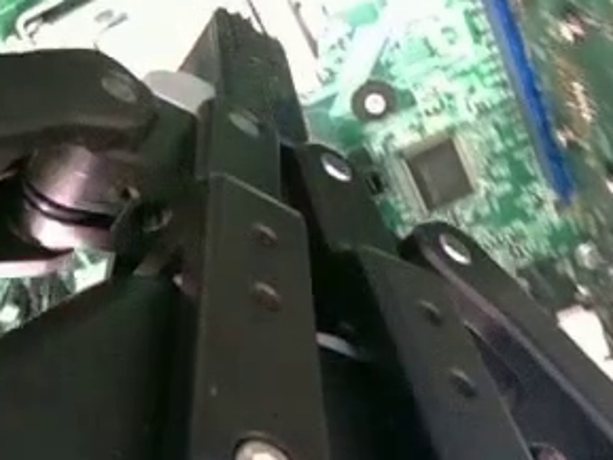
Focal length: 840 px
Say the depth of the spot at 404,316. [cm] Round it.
10 centimeters from the camera.
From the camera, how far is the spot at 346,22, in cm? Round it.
The depth is 21 centimeters.
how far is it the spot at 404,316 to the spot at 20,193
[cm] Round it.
The distance is about 5 centimeters.
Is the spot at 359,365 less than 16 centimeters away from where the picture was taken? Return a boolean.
True
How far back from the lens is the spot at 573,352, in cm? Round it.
Maybe 12 centimeters.
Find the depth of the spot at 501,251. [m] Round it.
I'd estimate 0.26 meters.
